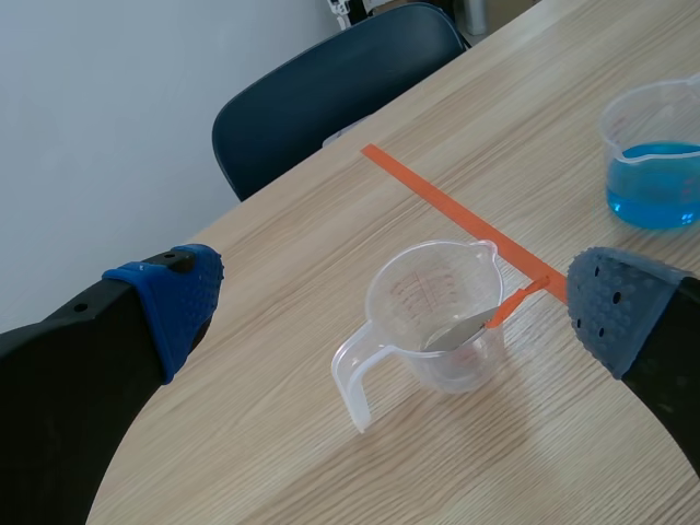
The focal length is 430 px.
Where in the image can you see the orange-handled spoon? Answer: x=511, y=305
